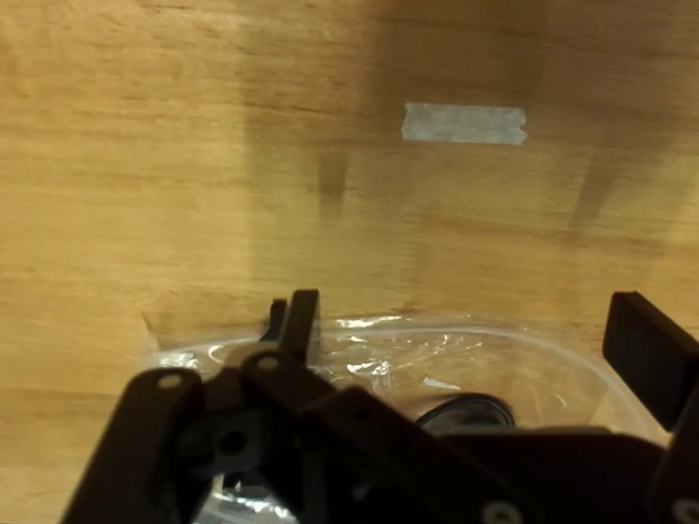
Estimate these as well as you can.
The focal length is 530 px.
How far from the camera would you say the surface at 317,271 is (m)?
0.214 metres

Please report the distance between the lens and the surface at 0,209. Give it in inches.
8.0 inches

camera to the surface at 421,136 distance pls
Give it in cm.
17.7 centimetres

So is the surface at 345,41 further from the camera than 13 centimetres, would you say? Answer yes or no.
yes

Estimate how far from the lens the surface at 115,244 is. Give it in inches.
8.3 inches

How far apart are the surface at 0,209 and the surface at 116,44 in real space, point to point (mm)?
85 millimetres

